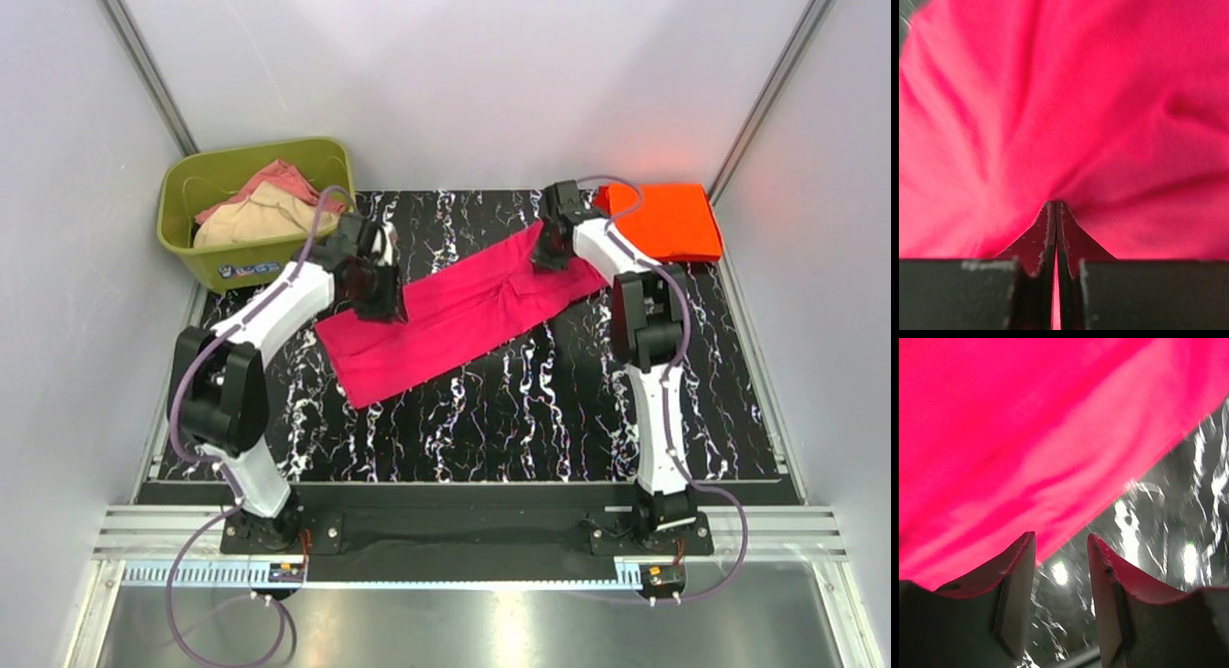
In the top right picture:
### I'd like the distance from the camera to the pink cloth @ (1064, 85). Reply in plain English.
Around 5.0 inches.

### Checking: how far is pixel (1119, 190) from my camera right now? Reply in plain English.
The depth is 5.2 inches.

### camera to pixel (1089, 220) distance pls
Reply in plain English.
5.5 inches.

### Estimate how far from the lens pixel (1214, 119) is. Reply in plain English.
Pixel (1214, 119) sits about 4.6 inches away.

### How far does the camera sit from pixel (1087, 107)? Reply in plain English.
Depth: 5.0 inches.

